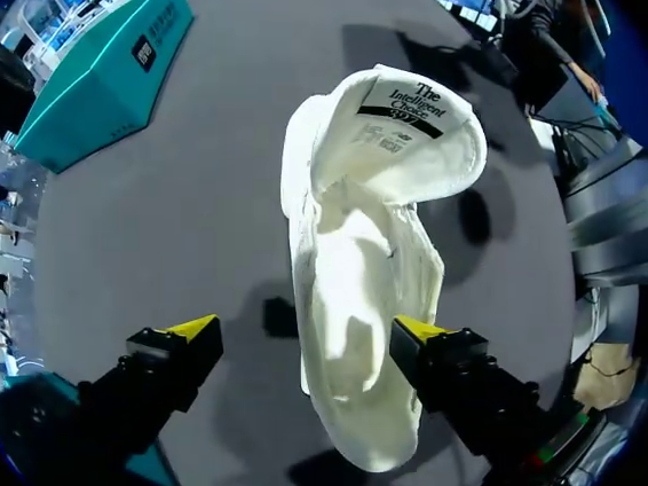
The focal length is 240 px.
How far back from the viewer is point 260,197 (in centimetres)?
23.2

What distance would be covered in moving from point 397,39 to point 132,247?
496mm

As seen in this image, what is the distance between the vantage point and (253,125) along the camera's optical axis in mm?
248

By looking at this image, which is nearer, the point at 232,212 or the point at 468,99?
the point at 232,212

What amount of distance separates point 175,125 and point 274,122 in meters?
0.14

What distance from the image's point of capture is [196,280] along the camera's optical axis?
0.712ft

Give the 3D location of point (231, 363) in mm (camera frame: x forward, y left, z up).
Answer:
(203, 88, -118)

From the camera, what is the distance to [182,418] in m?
0.19

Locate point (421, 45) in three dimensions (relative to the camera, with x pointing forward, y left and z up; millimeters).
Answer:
(282, -170, 330)

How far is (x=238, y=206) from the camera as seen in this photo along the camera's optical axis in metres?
0.23

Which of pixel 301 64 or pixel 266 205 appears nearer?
pixel 266 205

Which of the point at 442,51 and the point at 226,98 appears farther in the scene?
the point at 442,51

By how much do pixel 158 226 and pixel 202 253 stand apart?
7.0cm

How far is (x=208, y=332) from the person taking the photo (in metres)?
0.09

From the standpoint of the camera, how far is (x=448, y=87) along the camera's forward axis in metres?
0.27

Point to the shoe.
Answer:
(360, 247)

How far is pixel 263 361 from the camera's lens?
204 millimetres

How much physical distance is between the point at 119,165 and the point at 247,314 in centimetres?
28.4
